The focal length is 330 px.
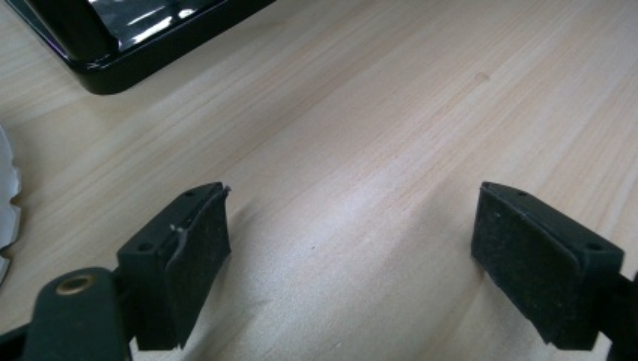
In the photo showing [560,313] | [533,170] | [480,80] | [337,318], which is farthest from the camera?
[480,80]

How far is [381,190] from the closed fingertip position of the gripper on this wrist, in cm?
1.3

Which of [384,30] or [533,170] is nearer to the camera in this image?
[533,170]

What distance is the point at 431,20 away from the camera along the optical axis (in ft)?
0.519

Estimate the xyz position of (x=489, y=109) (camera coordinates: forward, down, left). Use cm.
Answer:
(13.1, -2.9, -6.9)

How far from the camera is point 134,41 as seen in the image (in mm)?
129

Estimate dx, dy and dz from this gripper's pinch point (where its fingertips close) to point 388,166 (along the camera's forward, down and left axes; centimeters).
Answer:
(0.5, -1.3, -1.6)

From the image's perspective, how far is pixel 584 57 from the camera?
14.6 cm

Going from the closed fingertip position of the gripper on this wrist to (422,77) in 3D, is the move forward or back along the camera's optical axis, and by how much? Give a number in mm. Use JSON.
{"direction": "forward", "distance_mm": 26}

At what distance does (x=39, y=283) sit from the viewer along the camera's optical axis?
0.321 feet

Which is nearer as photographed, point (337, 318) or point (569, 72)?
point (337, 318)

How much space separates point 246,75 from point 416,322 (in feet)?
0.372

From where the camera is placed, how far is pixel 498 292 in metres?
0.097

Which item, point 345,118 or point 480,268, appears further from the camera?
point 345,118

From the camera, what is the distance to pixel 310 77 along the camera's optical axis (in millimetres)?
139

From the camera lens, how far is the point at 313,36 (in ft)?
0.498

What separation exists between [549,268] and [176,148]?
0.385 feet

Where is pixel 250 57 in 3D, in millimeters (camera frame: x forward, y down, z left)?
(144, -55, 31)

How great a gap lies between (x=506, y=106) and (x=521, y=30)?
52 millimetres

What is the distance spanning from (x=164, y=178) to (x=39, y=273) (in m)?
0.045

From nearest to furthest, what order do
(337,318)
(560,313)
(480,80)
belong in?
(560,313) → (337,318) → (480,80)

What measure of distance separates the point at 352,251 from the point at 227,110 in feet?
0.243

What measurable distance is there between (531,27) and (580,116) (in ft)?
0.180

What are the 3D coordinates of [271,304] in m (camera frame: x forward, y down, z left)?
(0.095, 0.036, 0.014)

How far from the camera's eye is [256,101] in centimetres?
13.3

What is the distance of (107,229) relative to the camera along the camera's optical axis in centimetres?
10.6

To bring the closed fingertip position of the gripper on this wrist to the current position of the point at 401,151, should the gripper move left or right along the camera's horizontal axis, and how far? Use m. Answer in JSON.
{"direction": "right", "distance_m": 0.021}
